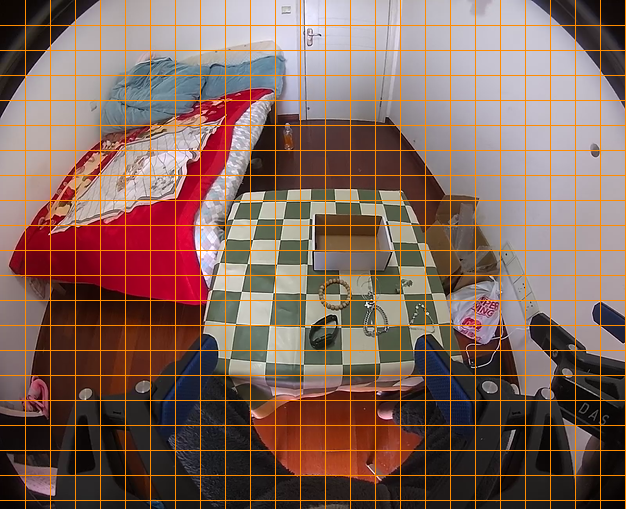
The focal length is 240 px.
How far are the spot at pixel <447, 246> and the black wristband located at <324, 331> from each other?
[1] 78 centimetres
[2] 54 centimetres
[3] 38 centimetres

1

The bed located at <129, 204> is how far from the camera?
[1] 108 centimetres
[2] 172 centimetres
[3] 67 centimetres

3

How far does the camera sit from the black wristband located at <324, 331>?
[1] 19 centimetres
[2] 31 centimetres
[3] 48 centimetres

3

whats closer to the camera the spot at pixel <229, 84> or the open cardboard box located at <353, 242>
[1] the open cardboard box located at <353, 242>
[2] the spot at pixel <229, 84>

1

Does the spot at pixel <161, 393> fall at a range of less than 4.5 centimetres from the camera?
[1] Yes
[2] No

2

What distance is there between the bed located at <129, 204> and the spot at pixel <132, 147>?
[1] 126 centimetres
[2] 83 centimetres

2

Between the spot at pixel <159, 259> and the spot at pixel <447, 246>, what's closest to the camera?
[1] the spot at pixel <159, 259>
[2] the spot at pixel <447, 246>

1

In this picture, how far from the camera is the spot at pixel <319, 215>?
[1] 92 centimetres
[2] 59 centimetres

2

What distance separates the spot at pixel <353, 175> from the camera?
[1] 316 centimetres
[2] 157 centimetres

2

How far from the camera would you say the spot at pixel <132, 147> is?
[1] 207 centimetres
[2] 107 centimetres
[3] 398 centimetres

2

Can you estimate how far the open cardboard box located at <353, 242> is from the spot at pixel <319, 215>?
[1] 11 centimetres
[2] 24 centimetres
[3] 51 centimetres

1

